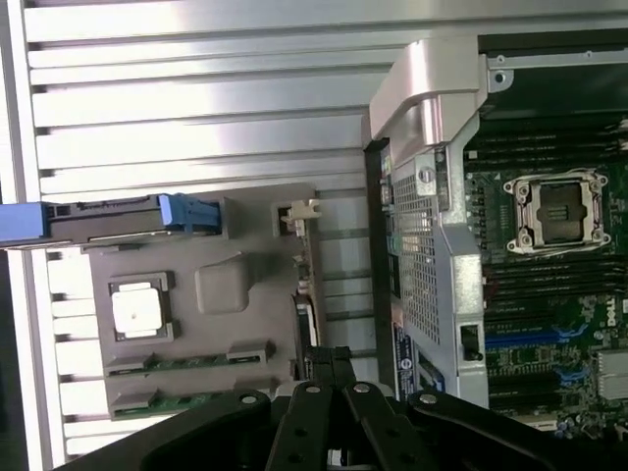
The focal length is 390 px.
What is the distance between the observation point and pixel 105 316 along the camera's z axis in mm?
365

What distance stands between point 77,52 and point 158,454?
414mm

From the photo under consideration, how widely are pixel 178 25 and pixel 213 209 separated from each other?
0.642 feet

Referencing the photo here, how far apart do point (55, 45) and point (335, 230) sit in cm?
32.2

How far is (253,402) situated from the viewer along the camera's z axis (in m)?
0.10

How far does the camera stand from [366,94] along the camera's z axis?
375 millimetres

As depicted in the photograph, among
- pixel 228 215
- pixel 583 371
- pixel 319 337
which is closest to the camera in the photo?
pixel 319 337

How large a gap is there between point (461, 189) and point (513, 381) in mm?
244

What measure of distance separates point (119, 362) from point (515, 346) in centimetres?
37.3

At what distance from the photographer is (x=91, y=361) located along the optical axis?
14.66 inches

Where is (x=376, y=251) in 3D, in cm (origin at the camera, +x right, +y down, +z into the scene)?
(5.9, 1.1, 36.4)

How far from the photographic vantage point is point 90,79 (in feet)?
1.20

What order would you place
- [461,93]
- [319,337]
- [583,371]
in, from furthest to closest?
1. [583,371]
2. [319,337]
3. [461,93]

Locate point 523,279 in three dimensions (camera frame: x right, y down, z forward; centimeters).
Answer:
(20.0, 3.7, 36.6)

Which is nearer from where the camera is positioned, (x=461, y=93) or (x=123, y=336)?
(x=461, y=93)

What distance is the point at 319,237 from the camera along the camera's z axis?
37.8cm

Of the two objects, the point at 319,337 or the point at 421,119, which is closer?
the point at 421,119

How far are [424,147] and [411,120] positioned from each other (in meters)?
0.03

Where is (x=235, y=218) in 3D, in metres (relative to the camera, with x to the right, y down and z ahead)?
(-0.073, -0.020, 0.360)

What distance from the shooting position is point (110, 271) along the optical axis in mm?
364

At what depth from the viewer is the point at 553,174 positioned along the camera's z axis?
362mm

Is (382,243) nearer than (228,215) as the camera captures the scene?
No

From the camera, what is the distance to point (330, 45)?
0.37 m
